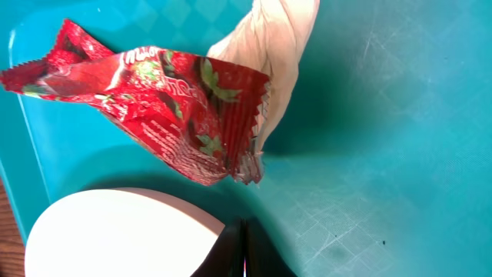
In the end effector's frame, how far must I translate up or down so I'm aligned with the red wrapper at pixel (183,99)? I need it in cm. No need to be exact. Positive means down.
-5

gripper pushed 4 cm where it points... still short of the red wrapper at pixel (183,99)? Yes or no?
no

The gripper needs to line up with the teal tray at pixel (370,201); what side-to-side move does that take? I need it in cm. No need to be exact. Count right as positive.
6

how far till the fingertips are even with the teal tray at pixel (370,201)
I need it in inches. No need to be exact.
1

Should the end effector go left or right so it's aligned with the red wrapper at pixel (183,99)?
left

